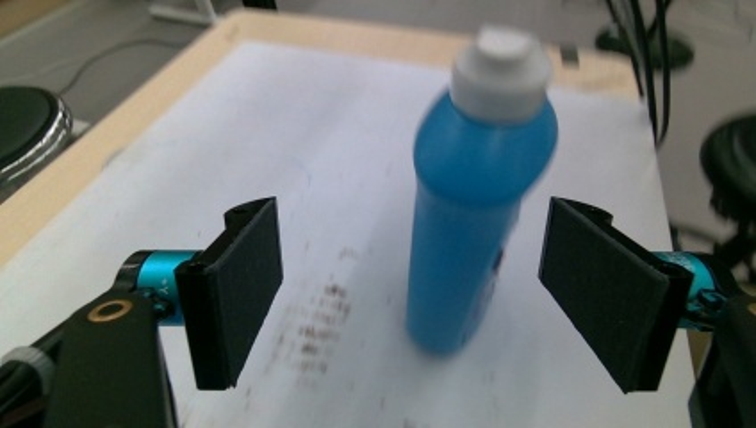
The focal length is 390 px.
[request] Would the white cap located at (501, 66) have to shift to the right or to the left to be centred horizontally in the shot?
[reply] left
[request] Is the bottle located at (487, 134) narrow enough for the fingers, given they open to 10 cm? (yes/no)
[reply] yes
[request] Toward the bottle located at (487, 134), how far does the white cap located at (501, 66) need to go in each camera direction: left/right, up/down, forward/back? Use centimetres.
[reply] left by 0.2, then down by 2.0, then forward by 0.8
